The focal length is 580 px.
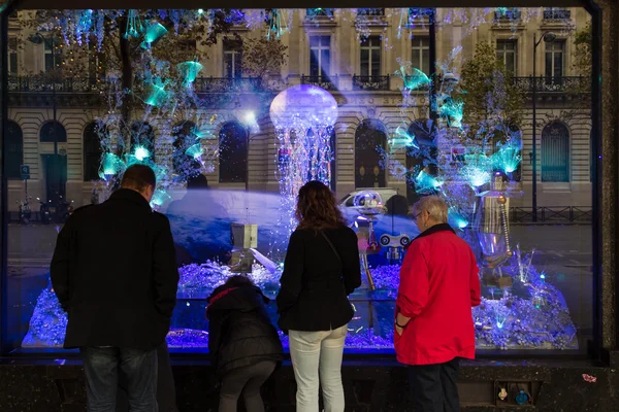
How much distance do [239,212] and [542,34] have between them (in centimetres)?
315

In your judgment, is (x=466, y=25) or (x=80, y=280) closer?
(x=80, y=280)

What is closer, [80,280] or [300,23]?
[80,280]

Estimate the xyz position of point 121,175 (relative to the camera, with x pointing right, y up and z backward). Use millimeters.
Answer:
(-1741, 281, -5348)

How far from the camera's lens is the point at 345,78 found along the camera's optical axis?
5.48 meters

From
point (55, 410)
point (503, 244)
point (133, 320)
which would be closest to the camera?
point (133, 320)

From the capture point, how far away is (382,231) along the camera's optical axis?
542cm

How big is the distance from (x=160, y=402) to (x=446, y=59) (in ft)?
12.7

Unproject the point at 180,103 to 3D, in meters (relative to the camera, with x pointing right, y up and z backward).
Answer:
(-1.24, 0.99, -5.55)

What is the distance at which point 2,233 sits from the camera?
175 inches

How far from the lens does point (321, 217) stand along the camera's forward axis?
3559 mm

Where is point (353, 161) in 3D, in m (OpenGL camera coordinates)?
(0.41, 0.42, -5.46)

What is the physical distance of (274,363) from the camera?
3611 mm

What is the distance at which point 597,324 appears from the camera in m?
4.37

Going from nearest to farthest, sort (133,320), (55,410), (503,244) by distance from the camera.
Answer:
(133,320) → (55,410) → (503,244)

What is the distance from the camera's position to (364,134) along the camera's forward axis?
544 centimetres

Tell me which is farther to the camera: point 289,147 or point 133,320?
point 289,147

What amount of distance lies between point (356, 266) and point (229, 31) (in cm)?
285

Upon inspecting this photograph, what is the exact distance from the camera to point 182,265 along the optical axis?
5434mm

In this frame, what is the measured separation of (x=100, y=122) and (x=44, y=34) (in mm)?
900

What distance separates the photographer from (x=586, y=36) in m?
4.58

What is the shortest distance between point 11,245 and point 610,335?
4672 mm

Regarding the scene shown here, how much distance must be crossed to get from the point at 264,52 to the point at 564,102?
107 inches
